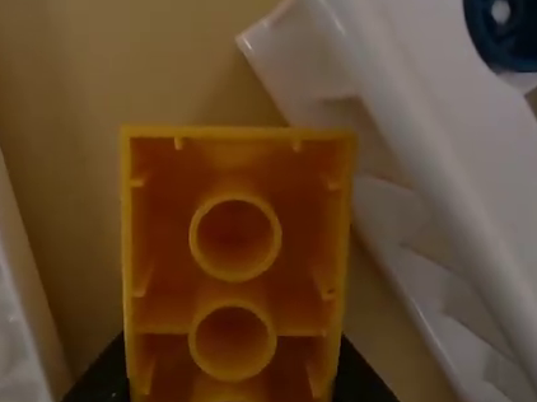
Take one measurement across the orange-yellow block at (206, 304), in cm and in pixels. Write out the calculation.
True span ≈ 3.3 cm
Endpoints: (124, 304), (342, 304)
Span in pixels = 342 − 124 = 218 px
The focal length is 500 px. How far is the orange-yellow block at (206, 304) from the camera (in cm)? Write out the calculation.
Depth = focal length × true span / span in pixels = 500 × 3.3 / 218 = 7.6 cm
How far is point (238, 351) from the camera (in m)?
0.080
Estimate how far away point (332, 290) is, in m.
0.076
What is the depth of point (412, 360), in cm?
10.1
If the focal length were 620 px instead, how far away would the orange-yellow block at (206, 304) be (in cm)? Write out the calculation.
Depth = focal length × true span / span in pixels = 620 × 3.3 / 218 = 9.4 cm
